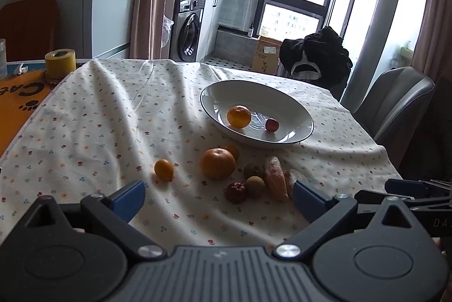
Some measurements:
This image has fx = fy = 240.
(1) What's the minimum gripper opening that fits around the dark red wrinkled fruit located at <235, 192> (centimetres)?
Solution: 2.6 cm
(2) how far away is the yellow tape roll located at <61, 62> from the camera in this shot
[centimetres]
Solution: 43.7 cm
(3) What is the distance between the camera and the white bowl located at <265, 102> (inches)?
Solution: 18.8 in
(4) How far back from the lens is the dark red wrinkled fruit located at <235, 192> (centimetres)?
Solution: 27.4 cm
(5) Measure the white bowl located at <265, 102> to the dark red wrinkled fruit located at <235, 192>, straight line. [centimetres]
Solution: 25.3 cm
